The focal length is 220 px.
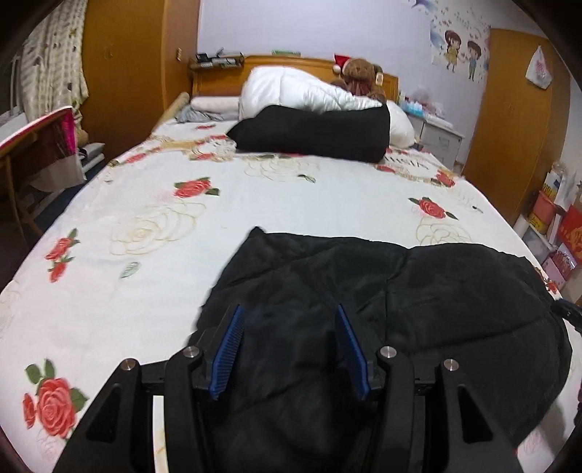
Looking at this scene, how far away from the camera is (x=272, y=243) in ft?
0.601

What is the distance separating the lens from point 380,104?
34.65 inches

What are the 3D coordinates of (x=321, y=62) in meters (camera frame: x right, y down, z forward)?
(0.229, -1.264, 1.104)

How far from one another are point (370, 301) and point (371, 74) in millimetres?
1503

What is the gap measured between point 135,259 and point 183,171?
342 mm

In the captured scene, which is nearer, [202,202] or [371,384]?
[371,384]

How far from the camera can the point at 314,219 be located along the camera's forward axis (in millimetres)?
395

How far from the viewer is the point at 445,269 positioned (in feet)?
0.528

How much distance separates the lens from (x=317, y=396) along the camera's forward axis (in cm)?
9.6

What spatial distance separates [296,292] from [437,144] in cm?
155.7

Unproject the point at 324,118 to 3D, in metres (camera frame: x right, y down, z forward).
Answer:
(0.123, -0.432, 0.640)

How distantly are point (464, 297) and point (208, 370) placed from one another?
18.4 centimetres

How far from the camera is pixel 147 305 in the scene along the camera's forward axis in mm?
233

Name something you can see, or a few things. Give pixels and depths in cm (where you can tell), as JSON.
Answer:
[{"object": "bed", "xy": [291, 204], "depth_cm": 43.0}, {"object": "large black quilted jacket", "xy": [418, 291], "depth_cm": 14.9}, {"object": "folded black garment", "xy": [317, 135], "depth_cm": 63.9}, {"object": "white duvet", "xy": [298, 91], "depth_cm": 80.0}, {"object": "desk", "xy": [33, 146]}]

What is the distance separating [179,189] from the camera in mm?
462

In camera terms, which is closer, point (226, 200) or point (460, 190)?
point (226, 200)

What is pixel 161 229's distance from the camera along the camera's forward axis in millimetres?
349

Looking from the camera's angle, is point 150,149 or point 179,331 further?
point 150,149
